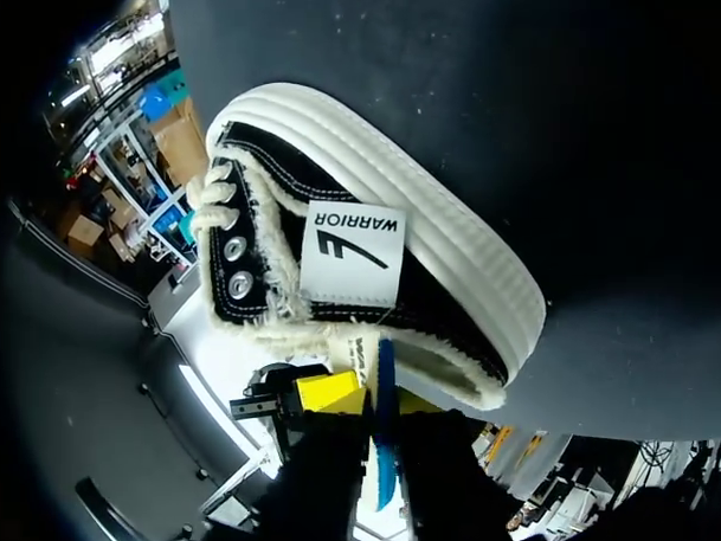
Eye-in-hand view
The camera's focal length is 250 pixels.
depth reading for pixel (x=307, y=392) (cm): 12.7
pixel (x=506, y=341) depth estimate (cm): 7.6
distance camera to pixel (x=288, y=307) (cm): 8.0
